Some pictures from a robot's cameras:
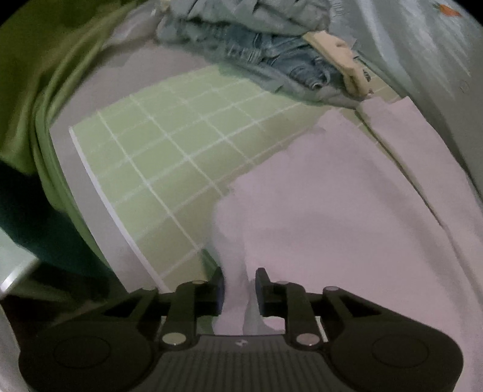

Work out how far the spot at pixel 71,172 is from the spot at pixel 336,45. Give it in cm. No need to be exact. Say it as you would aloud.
Forty-four centimetres.
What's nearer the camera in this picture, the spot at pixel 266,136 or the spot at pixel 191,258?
The spot at pixel 191,258.
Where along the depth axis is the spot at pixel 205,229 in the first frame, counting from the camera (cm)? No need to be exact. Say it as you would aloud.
Nineteen centimetres.
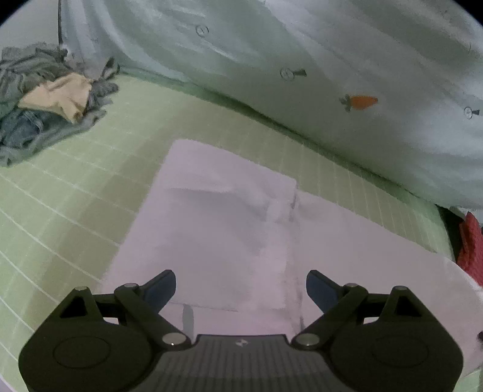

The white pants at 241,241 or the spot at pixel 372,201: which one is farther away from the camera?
The spot at pixel 372,201.
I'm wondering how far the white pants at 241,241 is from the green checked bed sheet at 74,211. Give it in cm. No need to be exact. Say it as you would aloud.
Twenty-one centimetres.
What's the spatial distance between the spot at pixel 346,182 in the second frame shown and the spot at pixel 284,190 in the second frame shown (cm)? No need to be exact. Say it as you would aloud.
Twenty centimetres.
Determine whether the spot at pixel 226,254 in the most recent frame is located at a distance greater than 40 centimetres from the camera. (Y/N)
N.
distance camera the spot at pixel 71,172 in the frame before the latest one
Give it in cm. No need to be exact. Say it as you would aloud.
Nineteen centimetres.
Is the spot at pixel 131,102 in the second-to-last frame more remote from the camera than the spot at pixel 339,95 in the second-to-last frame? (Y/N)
N.
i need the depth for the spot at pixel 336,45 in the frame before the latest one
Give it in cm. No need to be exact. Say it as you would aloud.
Thirty-one centimetres.
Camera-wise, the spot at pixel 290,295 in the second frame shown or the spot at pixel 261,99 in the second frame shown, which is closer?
The spot at pixel 290,295 in the second frame shown.
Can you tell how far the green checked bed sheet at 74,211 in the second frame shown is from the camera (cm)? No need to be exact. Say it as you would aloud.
Twenty-three centimetres.
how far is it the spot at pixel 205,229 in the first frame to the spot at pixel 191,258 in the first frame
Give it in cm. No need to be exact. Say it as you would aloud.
Three centimetres.
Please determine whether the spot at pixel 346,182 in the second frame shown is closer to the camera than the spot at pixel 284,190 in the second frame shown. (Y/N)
N.
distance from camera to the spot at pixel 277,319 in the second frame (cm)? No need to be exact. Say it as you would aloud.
Nineteen centimetres.
